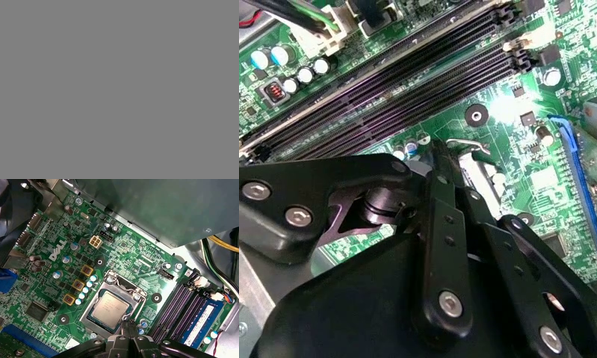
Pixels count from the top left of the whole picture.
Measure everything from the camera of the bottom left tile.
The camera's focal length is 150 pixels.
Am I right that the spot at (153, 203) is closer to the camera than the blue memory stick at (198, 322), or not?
yes

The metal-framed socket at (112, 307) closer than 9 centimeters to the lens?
no

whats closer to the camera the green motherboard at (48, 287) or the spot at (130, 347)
Looking at the green motherboard at (48, 287) and the spot at (130, 347), the camera sits closer to the spot at (130, 347).

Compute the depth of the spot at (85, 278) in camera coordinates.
Relative to the camera, the spot at (85, 278) sits at a depth of 16.3 centimeters.

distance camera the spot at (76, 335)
In camera coordinates, the spot at (76, 335) has a depth of 16.4 centimeters.

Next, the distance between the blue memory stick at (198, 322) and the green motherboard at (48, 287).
Going straight from the blue memory stick at (198, 322) to the green motherboard at (48, 287) covers 16.5 centimeters.

